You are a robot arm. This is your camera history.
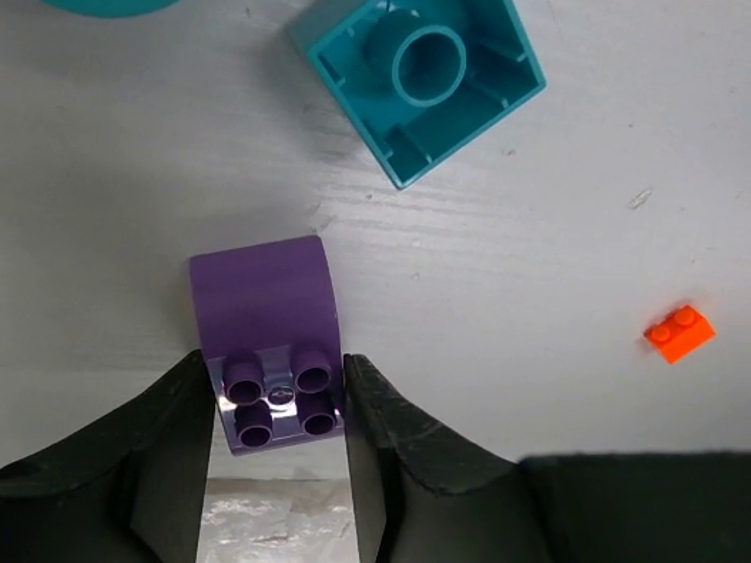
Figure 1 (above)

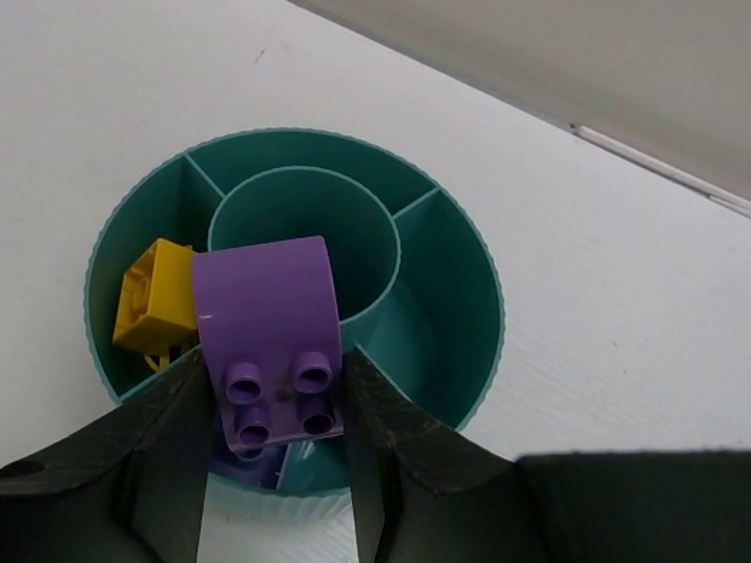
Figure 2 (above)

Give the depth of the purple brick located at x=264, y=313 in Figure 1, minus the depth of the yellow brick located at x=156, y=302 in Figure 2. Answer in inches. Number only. -3
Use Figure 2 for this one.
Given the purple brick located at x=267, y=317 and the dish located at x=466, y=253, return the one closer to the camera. purple brick
